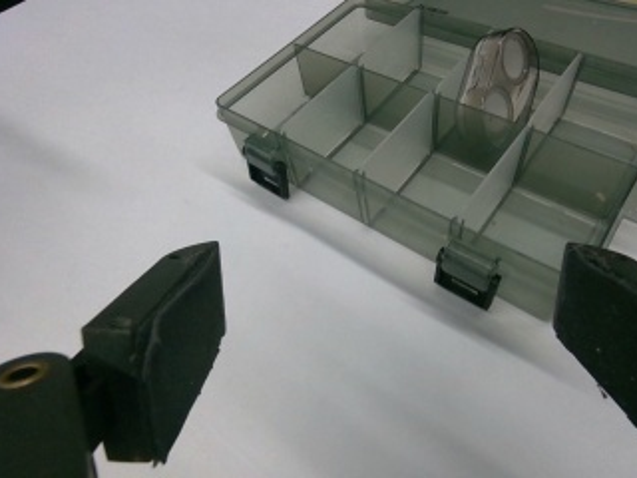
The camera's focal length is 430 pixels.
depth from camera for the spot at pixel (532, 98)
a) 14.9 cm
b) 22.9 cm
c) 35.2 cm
b
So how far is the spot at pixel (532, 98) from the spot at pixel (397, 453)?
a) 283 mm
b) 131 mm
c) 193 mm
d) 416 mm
c
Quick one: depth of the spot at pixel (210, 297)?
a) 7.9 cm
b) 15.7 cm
a
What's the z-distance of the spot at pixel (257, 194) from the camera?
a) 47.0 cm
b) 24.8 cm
b
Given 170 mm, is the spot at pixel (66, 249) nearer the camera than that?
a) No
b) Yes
a
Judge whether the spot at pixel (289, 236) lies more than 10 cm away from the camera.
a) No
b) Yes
b
